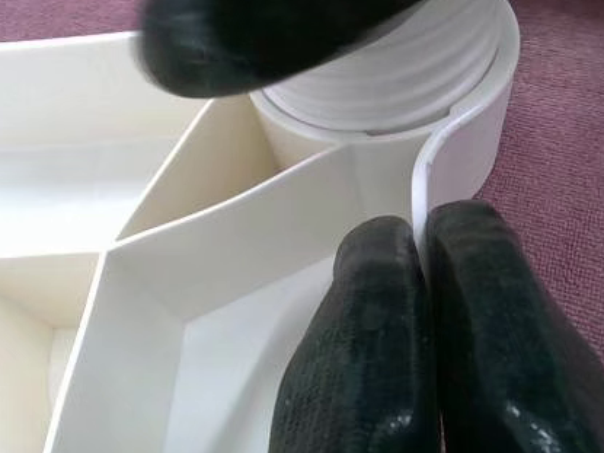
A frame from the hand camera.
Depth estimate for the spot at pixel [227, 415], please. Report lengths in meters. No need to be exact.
0.15 m.
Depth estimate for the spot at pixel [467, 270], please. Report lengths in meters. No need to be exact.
0.07 m.
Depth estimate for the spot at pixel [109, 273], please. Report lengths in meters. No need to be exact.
0.15 m.
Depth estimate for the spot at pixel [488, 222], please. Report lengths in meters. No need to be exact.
0.08 m.
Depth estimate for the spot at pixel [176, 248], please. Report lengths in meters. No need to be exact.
0.15 m.
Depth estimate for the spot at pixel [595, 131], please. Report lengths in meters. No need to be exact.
0.17 m.
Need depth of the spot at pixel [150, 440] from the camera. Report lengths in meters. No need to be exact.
0.15 m.
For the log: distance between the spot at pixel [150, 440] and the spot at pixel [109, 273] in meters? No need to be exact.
0.04 m.
